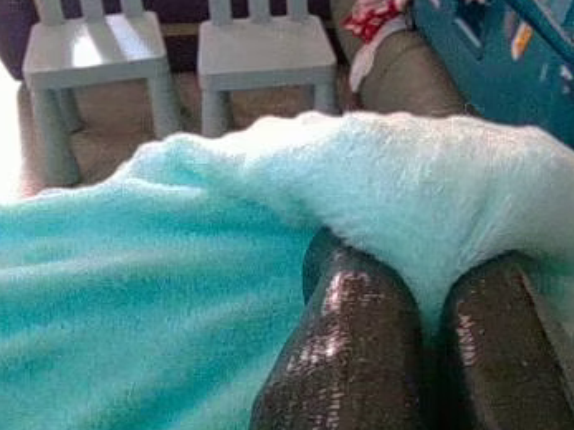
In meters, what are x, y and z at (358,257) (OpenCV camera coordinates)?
(0.008, 0.005, 0.079)

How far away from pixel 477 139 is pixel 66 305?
70 millimetres

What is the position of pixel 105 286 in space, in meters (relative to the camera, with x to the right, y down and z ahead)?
(-0.029, 0.012, 0.113)

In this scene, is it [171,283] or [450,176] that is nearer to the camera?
[450,176]

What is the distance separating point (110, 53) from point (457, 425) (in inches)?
61.63

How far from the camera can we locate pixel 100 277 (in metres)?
0.11

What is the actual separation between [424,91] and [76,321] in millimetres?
978

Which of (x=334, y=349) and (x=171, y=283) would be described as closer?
(x=334, y=349)

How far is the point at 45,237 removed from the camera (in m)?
0.13

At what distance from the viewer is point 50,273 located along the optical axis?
0.12 meters

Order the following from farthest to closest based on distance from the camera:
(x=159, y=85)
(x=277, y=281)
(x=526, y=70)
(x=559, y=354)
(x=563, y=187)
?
1. (x=159, y=85)
2. (x=526, y=70)
3. (x=277, y=281)
4. (x=563, y=187)
5. (x=559, y=354)

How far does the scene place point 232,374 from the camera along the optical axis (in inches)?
4.14

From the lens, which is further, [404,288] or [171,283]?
[171,283]

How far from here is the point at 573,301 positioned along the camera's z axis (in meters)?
0.09

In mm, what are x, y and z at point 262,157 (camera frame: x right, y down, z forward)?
(-4, -9, 103)

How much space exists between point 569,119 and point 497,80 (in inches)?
6.78

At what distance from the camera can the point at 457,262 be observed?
0.249 ft

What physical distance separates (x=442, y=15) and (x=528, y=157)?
0.99m

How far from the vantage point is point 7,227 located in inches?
5.12

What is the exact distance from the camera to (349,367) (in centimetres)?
6.3

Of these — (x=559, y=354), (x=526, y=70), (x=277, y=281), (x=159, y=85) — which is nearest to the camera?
(x=559, y=354)

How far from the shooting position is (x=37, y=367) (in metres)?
0.11
